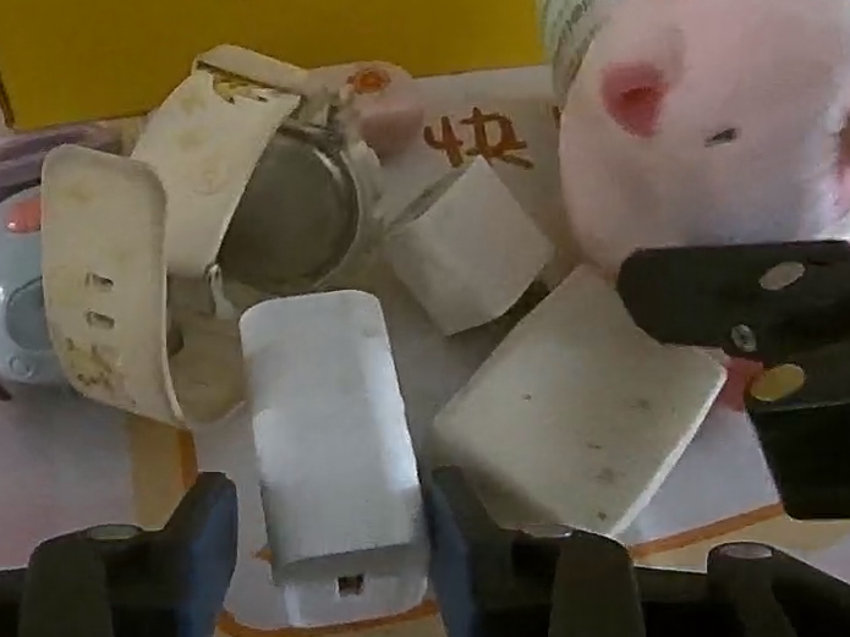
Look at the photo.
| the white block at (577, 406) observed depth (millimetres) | 169 |
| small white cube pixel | (475, 230) |
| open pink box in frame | No |
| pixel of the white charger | (333, 426) |
